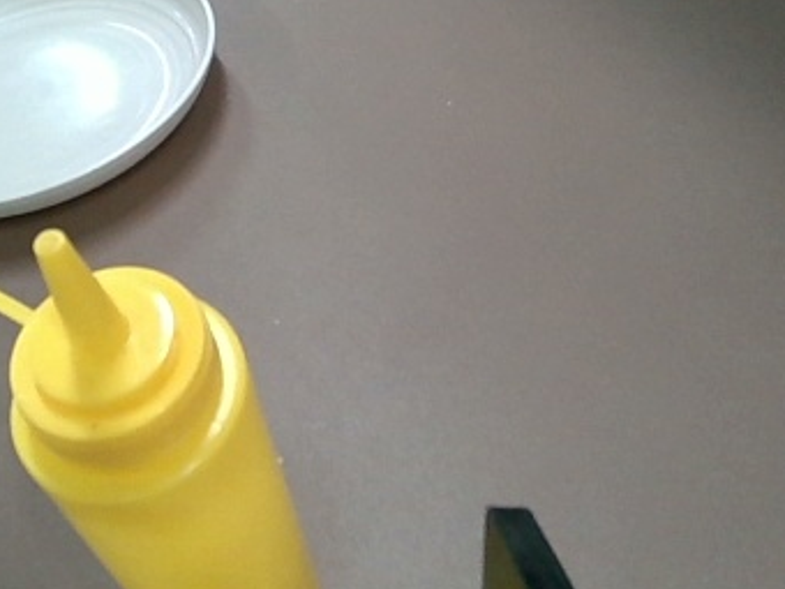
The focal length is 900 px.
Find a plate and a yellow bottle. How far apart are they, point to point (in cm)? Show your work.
Plate: pixel (40, 75), depth: about 47.1 cm
Yellow bottle: pixel (137, 416), depth: about 15.8 cm
Difference across the image: about 14.8 cm
Depth difference = 47.1 - 15.8 = 31.3 cm
Total distance = sqrt(difference across the image^2 + depth difference^2) = sqrt(14.8^2 + 31.3^2) = 34.6 cm
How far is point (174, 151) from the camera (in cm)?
42.5
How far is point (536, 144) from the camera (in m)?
0.396
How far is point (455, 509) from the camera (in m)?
0.289
